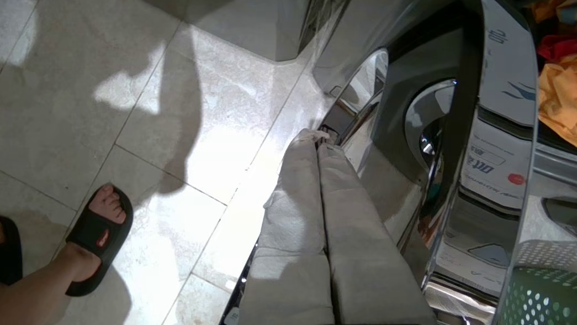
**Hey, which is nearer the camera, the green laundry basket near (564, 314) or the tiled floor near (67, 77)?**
The green laundry basket

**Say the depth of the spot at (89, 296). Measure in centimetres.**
108.1 cm

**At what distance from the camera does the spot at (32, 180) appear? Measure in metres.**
1.110 m

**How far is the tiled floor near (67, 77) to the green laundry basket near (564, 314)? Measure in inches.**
58.1 in

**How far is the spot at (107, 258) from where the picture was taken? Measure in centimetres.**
103.7 cm

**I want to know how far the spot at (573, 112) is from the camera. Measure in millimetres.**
564 mm

